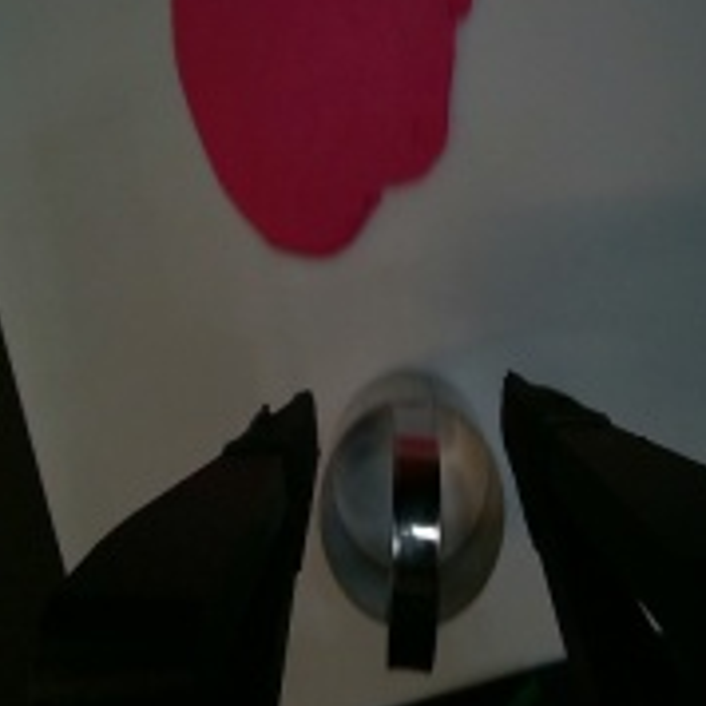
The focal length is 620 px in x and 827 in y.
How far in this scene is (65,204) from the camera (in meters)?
0.207

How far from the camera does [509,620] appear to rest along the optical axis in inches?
8.48

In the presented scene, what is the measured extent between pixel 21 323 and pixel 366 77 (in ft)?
0.434

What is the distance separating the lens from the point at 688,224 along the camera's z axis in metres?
0.197

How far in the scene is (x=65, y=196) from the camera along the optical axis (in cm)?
20.6

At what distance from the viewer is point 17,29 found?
198 mm

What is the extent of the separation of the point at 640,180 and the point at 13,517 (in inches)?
9.27

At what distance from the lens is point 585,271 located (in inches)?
7.90

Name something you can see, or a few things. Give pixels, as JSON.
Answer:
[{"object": "cutter", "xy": [410, 493]}]

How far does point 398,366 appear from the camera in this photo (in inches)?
8.04

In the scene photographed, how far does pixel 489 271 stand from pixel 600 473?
0.368ft

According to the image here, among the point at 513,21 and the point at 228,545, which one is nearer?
the point at 228,545

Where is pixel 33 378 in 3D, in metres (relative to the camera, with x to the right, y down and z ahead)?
(-0.111, 0.007, 0.218)

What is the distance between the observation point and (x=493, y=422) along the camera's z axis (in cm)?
20.5

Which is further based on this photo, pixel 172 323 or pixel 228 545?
pixel 172 323

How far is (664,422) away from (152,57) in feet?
0.628

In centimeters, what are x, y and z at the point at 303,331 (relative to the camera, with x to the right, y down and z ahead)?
(-1.6, -0.5, 20.9)
